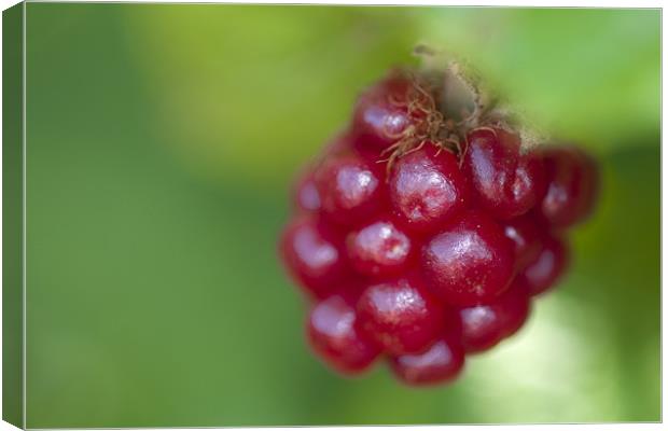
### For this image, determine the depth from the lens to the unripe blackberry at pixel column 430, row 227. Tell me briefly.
Roughly 75 mm.

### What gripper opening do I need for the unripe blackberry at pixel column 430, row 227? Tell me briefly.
That'd be about 17 mm.

